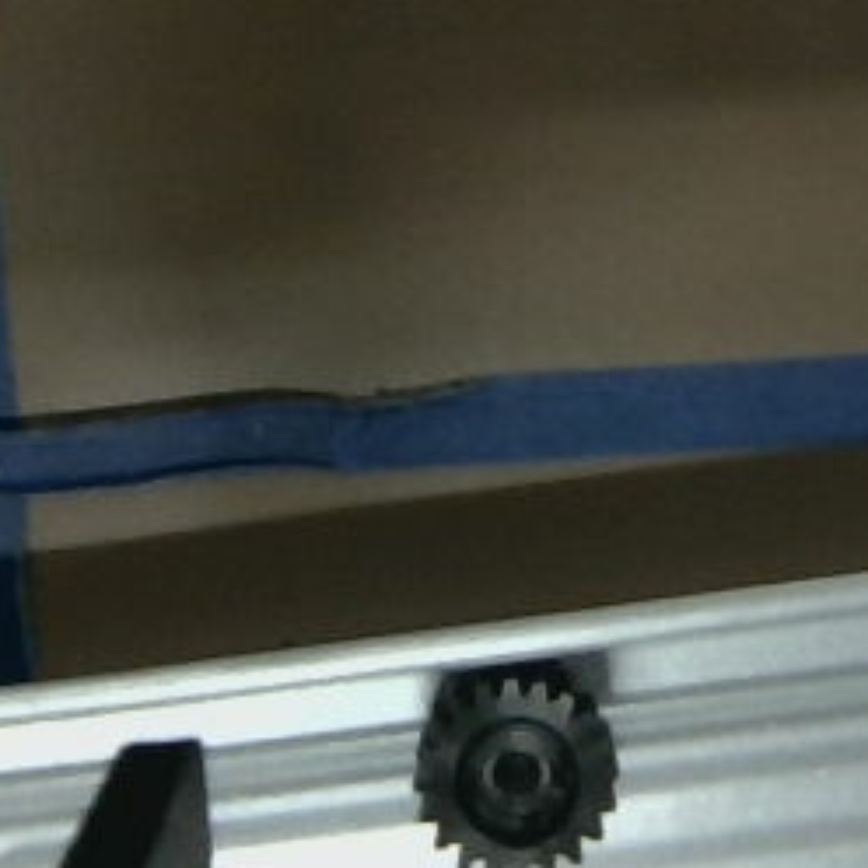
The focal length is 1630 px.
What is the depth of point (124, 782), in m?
0.138
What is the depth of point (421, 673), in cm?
18.7
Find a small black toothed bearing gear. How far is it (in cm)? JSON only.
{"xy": [512, 757], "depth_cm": 18.6}
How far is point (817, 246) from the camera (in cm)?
18.3
